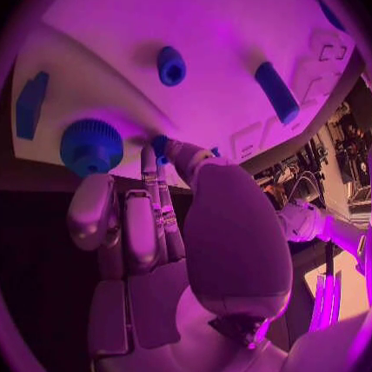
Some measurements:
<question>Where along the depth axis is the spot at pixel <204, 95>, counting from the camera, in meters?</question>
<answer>0.082 meters.</answer>
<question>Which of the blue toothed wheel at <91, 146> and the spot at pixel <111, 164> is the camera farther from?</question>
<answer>The spot at pixel <111, 164>.</answer>
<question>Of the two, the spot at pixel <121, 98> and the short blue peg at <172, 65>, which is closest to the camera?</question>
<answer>The short blue peg at <172, 65>.</answer>
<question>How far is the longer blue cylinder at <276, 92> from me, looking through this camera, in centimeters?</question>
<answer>5.5 centimeters.</answer>
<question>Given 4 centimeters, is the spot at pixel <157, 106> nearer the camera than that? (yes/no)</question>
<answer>No.</answer>
